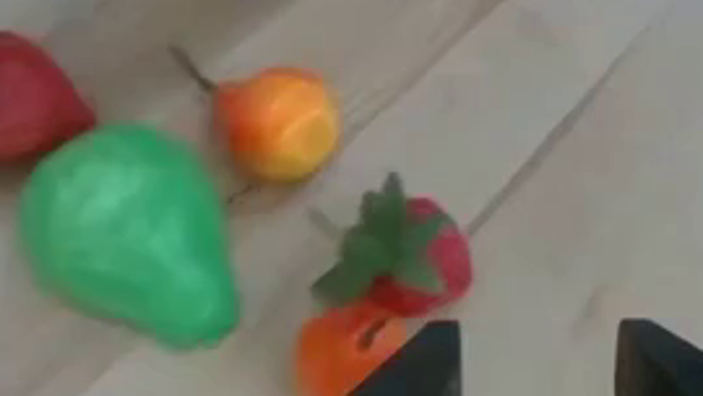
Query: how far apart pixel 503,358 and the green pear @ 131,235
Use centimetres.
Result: 10.9 cm
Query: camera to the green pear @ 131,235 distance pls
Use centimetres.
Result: 20.8 cm
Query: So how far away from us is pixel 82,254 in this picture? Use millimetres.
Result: 208 mm
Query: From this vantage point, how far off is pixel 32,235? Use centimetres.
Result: 21.0 cm
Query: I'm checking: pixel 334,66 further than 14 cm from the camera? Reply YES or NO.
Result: YES
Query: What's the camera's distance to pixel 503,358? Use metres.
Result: 0.244 m
